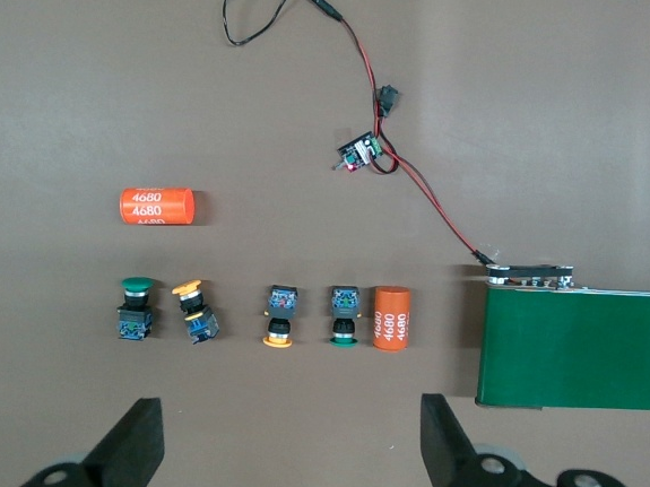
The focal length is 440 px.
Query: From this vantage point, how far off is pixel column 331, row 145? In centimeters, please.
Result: Around 57.6 centimeters
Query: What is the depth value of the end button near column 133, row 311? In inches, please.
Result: Around 22.5 inches
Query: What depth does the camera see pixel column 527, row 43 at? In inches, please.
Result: Around 22.2 inches
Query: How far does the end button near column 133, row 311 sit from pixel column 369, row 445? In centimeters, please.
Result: Around 37.7 centimeters
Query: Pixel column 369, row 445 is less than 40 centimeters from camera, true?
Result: Nope
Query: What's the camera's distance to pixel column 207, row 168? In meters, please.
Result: Around 0.577 meters
